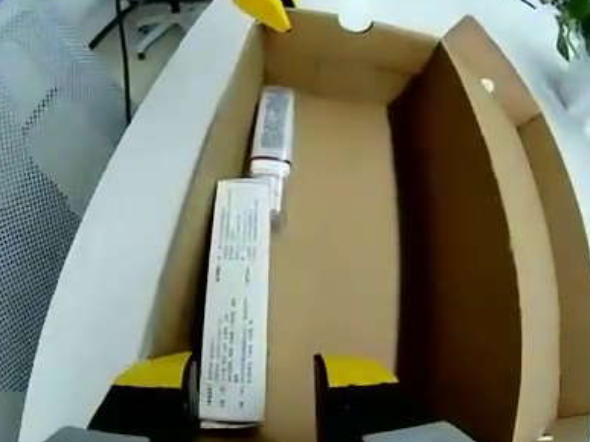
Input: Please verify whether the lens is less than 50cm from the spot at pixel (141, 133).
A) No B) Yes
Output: B) Yes
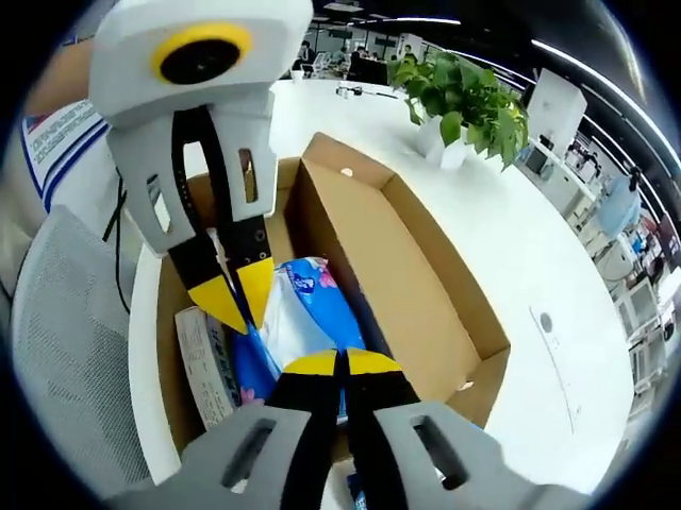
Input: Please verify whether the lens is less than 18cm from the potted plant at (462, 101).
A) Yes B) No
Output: B) No
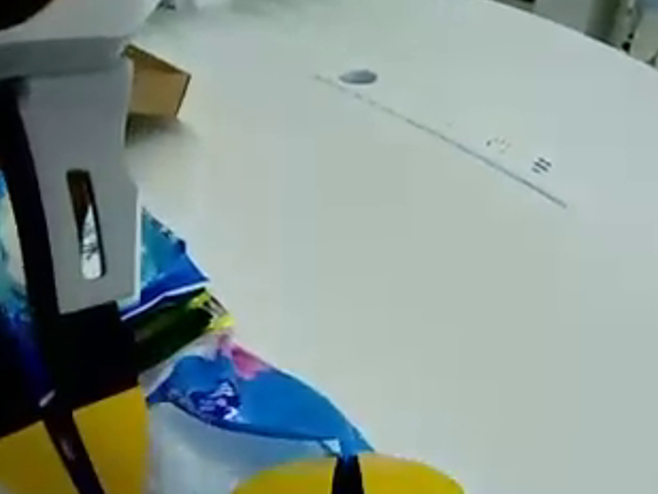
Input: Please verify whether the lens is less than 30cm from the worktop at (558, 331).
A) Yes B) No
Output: A) Yes
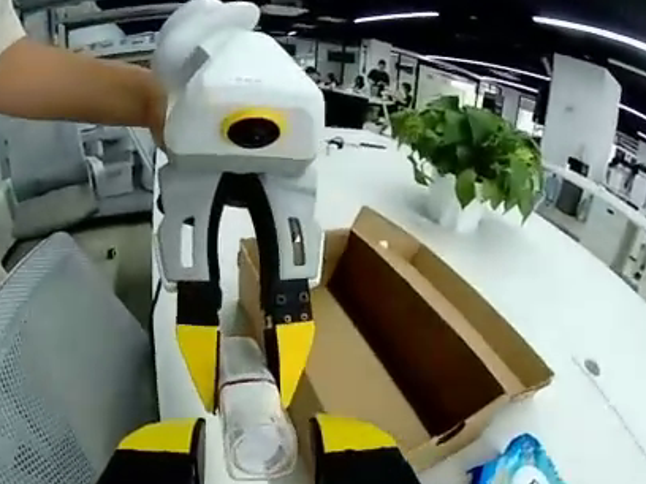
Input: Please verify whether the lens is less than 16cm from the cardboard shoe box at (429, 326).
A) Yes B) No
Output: B) No
